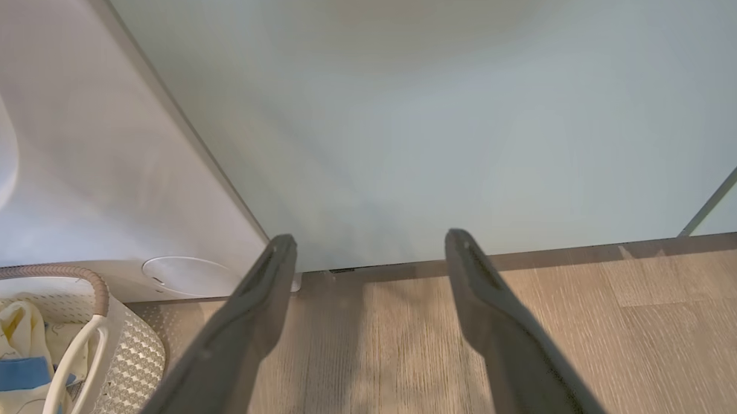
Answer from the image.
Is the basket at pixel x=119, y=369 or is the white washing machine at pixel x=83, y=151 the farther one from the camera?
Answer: That's the basket.
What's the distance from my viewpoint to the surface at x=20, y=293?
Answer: Approximately 42.4 centimetres.
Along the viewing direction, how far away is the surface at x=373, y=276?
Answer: 48.6 centimetres.
